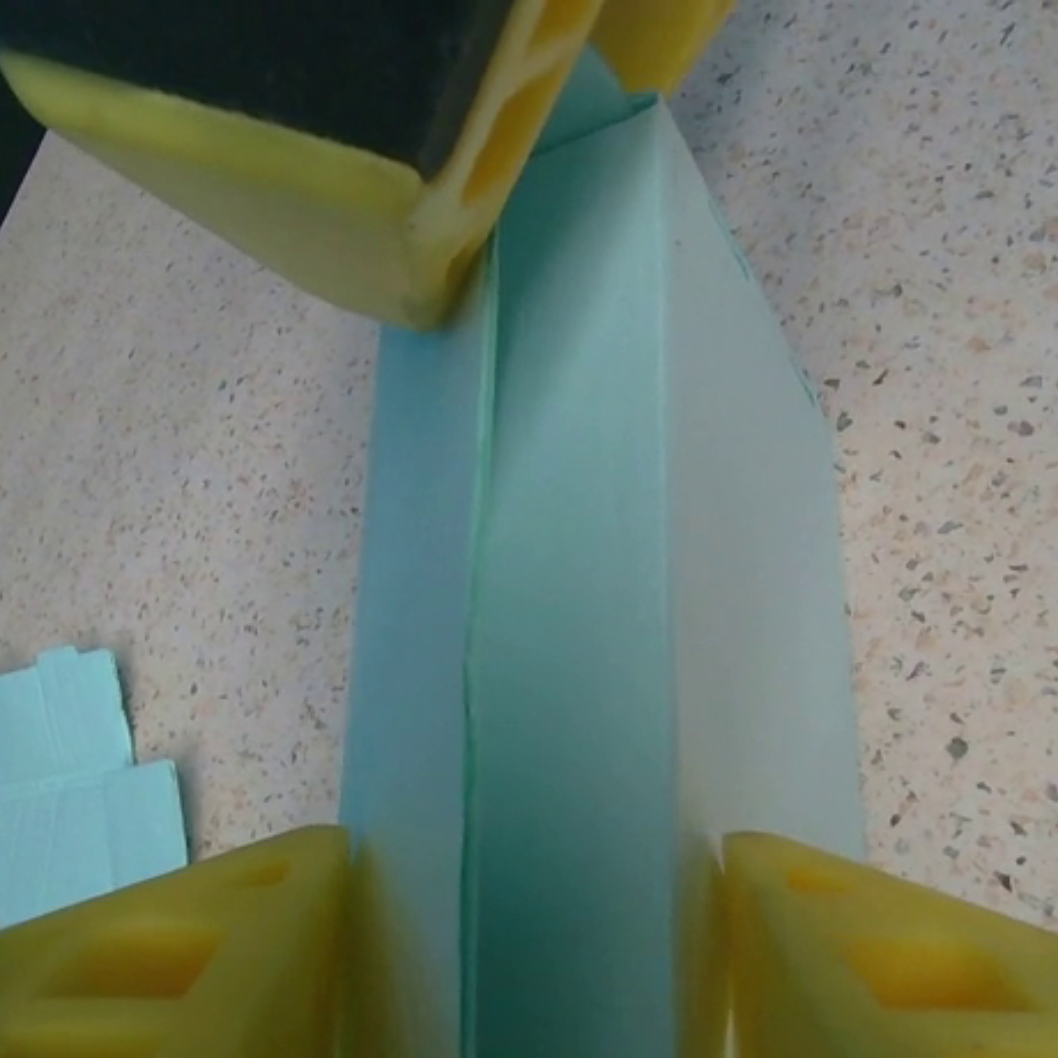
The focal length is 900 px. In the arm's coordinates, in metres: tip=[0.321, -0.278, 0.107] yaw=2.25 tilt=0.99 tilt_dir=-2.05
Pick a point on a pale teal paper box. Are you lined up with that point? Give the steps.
Pale teal paper box: at (603, 677)
Going straight down, the gripper lands at: (536, 879)
Error right in the image ≈ 0.016 m
Error up in the image ≈ 0.017 m
Image right, in the arm's axes = (cos(yaw), sin(yaw)) = (cos(2.25), sin(2.25)) = (-0.628, 0.778)
Image up, in the arm's axes = (-sin(yaw), cos(yaw)) = (-0.778, -0.628)
Move = error right · image right + error up · image up = 0.016 · (-0.628, 0.778) + 0.017 · (-0.778, -0.628) = (-0.023, 0.002) m
Goal = tip + move = (0.321, -0.278) + (-0.023, 0.002) = (0.298, -0.276) m
Distance to move = √((-0.023)² + 0.002²) = 0.023 m
Lined up (within 0.02 m)? 0.023 ≥ 0.02, so no
